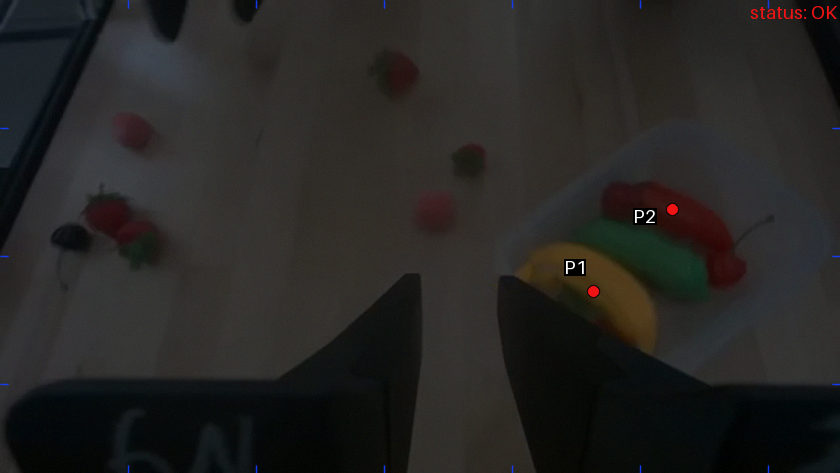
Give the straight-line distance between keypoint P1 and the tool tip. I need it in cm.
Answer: About 18.9 cm
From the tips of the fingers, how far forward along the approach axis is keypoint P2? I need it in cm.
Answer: About 17.9 cm
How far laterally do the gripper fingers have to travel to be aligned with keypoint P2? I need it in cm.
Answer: 16.2 cm right
